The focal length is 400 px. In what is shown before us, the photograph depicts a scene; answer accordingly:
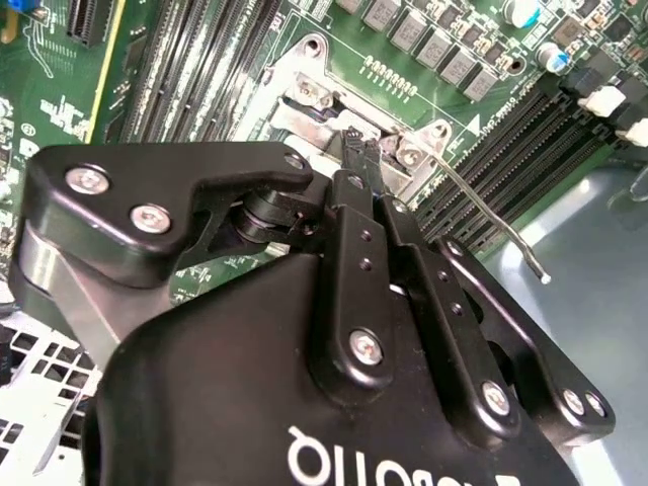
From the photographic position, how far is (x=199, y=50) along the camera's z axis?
135 millimetres

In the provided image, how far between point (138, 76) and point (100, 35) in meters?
0.016

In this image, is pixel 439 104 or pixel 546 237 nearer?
pixel 439 104

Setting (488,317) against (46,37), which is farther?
(46,37)

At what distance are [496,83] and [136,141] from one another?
0.136 meters

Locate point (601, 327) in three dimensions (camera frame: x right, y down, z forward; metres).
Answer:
(0.096, 0.030, 0.136)

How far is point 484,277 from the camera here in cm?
12.2

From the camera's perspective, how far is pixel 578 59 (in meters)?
0.130

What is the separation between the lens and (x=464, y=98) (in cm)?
14.4

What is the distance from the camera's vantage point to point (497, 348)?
0.111 metres

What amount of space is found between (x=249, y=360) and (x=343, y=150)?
0.320ft

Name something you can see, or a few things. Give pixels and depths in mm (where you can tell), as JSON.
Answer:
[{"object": "cover", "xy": [304, 95], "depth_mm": 140}, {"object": "lever", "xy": [497, 217]}]

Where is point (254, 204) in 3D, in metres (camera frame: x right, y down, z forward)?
(-0.019, -0.011, 0.116)

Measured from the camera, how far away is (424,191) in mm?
169

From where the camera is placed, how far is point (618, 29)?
12.7 cm

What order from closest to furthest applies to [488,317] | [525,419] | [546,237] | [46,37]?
[525,419]
[488,317]
[46,37]
[546,237]

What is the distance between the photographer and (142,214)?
75 millimetres

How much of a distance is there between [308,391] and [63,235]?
5.1 cm
